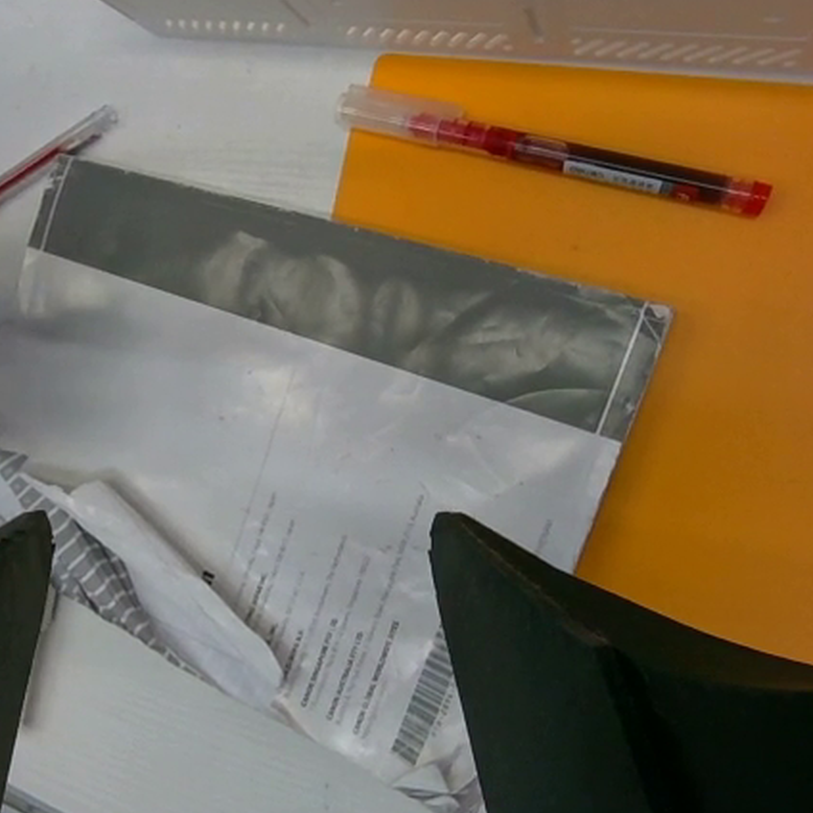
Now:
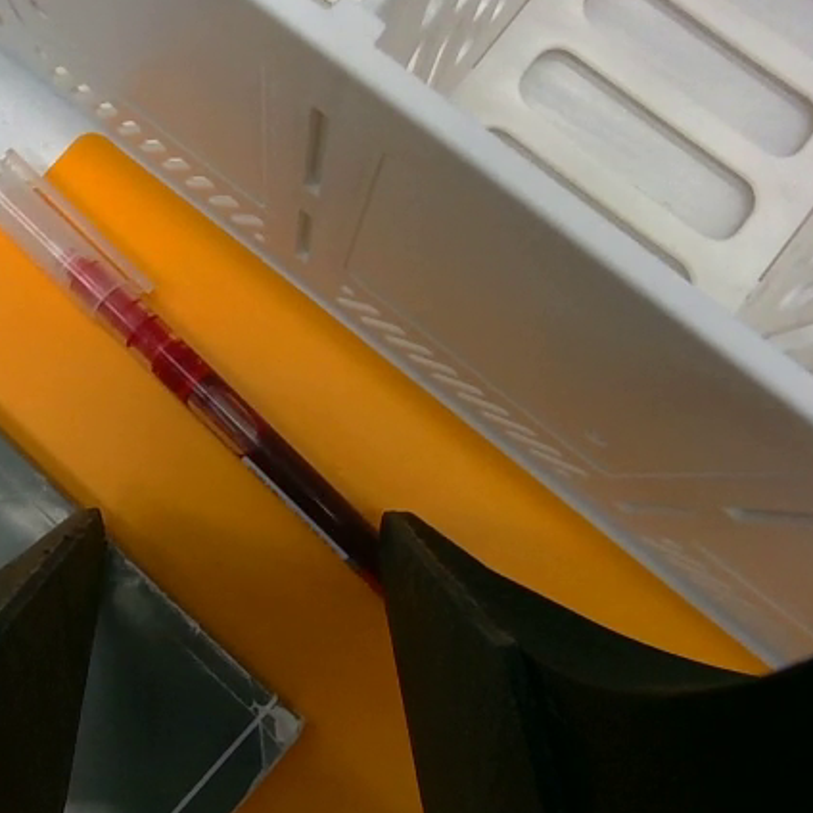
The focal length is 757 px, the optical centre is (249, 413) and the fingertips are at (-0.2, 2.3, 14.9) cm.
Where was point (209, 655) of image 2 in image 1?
[588, 295]
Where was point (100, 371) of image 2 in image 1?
[454, 172]
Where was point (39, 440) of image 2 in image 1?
[432, 236]
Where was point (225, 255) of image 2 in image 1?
[493, 70]
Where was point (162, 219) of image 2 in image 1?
[445, 72]
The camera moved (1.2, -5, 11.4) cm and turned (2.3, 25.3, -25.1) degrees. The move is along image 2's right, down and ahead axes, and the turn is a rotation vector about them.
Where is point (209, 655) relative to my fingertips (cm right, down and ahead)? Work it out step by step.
Match in image 1: (588, 295)
Lens distortion: small
Corrected for the turn = (588, 295) rotated by (-2.3, -25.3, 25.1) degrees = (252, 406)
Shift in y = 406 - 655 = -249 px
Pixels from centre = 406 - 413 = -7 px
Depth = (focal length * move down - pixels from centre * move ahead) / shift = (757 * (-5) - (-7) * 11.4) / (-249) = (-3785 - (-79.8)) / (-249) = -3705.2 / (-249) = 14.9 cm
Right of the camera = (x - centre x) * depth / focal length = (209 - 249) * 14.9 / 757 = -0.8 cm
Down from the camera = (y - centre y) * depth / focal length = (655 - 413) * 14.9 / 757 = 4.8 cm
Offset = (right, down, depth) - fingertips = (-0.8, 4.8, 14.9) - (-0.2, 2.3, 14.9) = (-0.6, 2.5, 0.0) cm
Between the fingers? maybe
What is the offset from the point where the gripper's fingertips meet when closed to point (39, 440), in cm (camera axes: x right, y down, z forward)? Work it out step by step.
Match in image 1: (432, 236)
Lens distortion: small
Corrected for the turn = (432, 236) rotated by (-2.3, -25.3, 25.1) degrees = (153, 291)
Shift in y = 291 - 440 = -149 px
Pixels from centre = 291 - 413 = -122 px
Depth = (focal length * move down - pixels from centre * move ahead) / shift = (757 * (-5) - (-122) * 11.4) / (-149) = (-3785 - (-1390.8)) / (-149) = -2394.2 / (-149) = 16.1 cm
Right of the camera = (x - centre x) * depth / focal length = (39 - 249) * 16.1 / 757 = -4.5 cm
Down from the camera = (y - centre y) * depth / focal length = (440 - 413) * 16.1 / 757 = 0.6 cm
Offset = (right, down, depth) - fingertips = (-4.5, 0.6, 16.1) - (-0.2, 2.3, 14.9) = (-4.3, -1.7, 1.2) cm
Between the fingers? no
